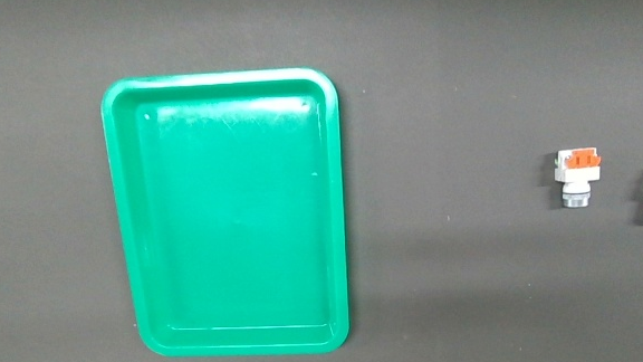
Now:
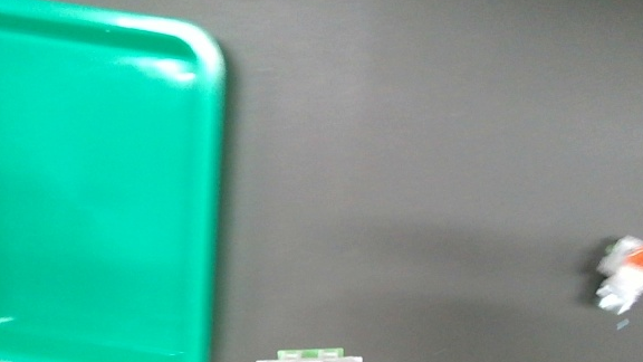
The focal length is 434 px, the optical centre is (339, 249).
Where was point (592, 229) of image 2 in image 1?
[635, 163]
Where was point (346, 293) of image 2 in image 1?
[450, 250]
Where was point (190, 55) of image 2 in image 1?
[306, 90]
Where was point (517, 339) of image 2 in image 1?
[591, 262]
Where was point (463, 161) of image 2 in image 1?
[525, 130]
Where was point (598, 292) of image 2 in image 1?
out of view
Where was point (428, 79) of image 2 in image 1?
[488, 74]
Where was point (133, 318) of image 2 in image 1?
[283, 303]
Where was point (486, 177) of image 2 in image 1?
[544, 138]
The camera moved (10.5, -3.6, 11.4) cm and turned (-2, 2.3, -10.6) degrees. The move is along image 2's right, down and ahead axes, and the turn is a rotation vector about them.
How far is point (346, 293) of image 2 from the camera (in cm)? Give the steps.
Match in image 1: (450, 250)
Lens distortion: small
Without the rotation = (450, 250) rotated by (2, -2.3, 10.6) degrees = (431, 254)
Shift in x = 431 - 346 = 85 px
Pixels from centre = 431 - 339 = 92 px
Depth = (focal length × move right - pixels from centre × move ahead) / shift = (434 × 10.5 - 92 × 11.4) / 85 = (4557 - 1048.8) / 85 = 3508.2 / 85 = 41.3 cm
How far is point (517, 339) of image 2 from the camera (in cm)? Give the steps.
Match in image 1: (591, 262)
Lens distortion: small
Without the rotation = (591, 262) rotated by (2, -2.3, 10.6) degrees = (563, 290)
Shift in y = 290 - 339 = -49 px
Pixels from centre = 290 - 249 = 41 px
Depth = (focal length × move down - pixels from centre × move ahead) / shift = (434 × (-3.6) - 41 × 11.4) / (-49) = (-1562.4 - 467.4) / (-49) = -2029.8 / (-49) = 41.4 cm
